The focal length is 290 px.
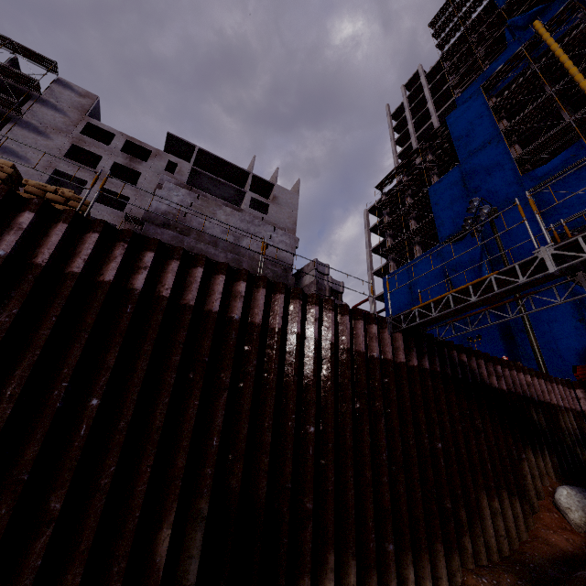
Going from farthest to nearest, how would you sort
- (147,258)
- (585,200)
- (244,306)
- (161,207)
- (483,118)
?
(483,118)
(585,200)
(161,207)
(244,306)
(147,258)

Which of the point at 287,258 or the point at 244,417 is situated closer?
the point at 244,417

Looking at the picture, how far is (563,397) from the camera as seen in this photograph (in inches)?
484

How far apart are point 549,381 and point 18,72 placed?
49678mm

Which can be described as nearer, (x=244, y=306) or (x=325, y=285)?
(x=244, y=306)

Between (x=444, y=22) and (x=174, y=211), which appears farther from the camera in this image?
(x=444, y=22)

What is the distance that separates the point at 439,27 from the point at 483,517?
6740 cm

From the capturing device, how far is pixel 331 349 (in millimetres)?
7238

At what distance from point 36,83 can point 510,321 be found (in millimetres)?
49337

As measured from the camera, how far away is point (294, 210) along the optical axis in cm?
4453

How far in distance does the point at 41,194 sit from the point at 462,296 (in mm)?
9690

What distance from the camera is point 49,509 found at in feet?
12.7

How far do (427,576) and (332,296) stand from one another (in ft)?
21.9

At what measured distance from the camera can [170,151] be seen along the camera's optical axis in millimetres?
41000

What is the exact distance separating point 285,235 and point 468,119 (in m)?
33.6

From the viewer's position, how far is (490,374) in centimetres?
1034

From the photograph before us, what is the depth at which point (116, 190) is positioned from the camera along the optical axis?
104 feet

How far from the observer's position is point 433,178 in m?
35.5

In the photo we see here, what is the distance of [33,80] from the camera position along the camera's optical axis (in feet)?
99.5

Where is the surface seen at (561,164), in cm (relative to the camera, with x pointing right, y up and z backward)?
(2014, 964, -2195)

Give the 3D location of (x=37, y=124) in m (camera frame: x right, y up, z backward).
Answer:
(-26.35, 17.46, -30.28)

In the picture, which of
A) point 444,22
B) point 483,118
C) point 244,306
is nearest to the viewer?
point 244,306

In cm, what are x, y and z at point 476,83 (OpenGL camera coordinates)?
(2326, 2651, -3712)
